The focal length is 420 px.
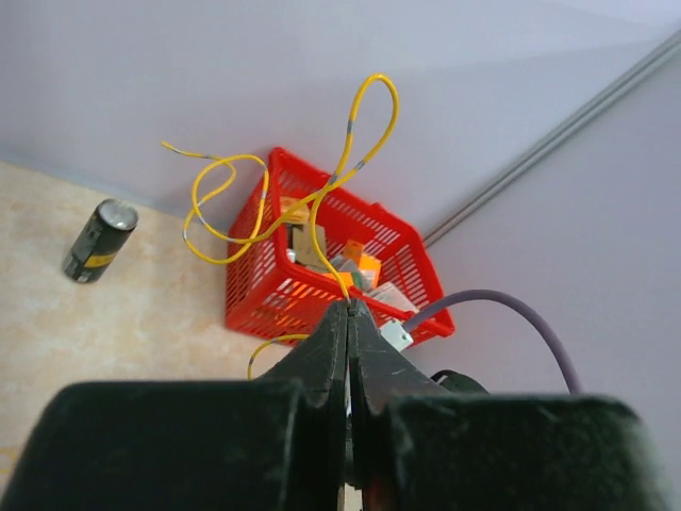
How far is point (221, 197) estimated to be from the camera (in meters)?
0.876

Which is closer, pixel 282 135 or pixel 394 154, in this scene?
pixel 282 135

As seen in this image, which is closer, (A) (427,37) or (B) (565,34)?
(A) (427,37)

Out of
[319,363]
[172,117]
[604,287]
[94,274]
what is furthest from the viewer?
[604,287]

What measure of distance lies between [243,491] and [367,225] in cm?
99.1

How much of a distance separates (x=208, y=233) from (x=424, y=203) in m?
0.538

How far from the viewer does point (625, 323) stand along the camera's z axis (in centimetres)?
80.6

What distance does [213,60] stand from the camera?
0.658m

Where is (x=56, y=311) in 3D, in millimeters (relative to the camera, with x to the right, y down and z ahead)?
(-418, 80, 595)

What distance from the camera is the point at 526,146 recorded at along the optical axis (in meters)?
1.014

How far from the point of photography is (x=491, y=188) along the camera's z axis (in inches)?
42.48

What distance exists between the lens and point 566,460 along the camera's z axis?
30 millimetres

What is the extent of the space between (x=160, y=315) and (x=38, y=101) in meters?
0.381

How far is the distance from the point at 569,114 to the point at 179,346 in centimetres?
98.2

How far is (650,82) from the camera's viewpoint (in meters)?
0.894

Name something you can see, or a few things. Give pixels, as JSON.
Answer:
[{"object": "yellow cable", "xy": [255, 208]}]

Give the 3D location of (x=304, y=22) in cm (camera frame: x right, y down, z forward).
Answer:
(-6.5, -36.8, 65.1)

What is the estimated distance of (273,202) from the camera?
27.84 inches
